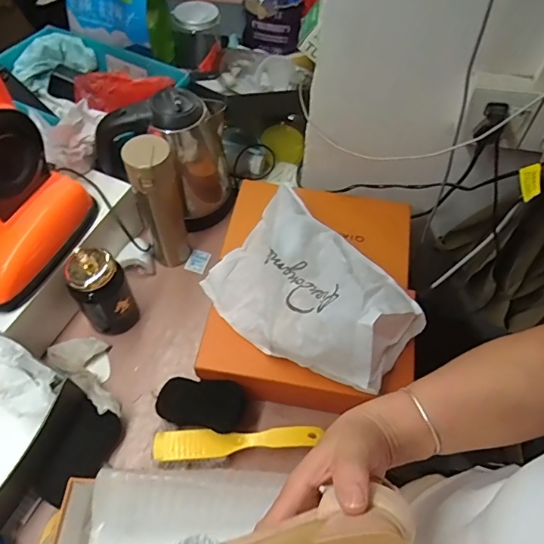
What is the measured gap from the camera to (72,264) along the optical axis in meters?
0.618

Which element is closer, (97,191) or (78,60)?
(97,191)

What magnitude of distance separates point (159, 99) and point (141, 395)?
442mm

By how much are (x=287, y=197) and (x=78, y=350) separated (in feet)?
1.278

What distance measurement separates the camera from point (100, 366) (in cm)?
69.1

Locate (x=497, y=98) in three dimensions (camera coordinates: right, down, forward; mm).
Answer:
(288, -221, 584)

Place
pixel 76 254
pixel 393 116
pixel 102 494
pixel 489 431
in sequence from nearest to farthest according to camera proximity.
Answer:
pixel 489 431, pixel 102 494, pixel 76 254, pixel 393 116

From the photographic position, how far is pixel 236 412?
651 mm

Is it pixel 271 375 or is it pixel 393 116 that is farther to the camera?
pixel 393 116

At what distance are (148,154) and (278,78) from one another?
1.276 feet

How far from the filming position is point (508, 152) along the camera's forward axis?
0.644 m

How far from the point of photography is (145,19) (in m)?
0.862

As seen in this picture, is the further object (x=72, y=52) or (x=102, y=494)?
(x=72, y=52)

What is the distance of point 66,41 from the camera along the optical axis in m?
0.911

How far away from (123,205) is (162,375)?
0.937 feet

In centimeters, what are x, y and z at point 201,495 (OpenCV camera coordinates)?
(-8.2, 25.8, 52.9)

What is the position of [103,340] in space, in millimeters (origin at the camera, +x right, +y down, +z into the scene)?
(-264, 107, 715)

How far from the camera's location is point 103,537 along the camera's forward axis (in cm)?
55.1

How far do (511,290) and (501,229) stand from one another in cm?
12.0

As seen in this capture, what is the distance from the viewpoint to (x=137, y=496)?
0.531m

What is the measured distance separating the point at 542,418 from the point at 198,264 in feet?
1.864

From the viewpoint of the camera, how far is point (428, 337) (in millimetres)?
933

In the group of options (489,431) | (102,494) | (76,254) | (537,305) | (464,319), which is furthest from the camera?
(464,319)
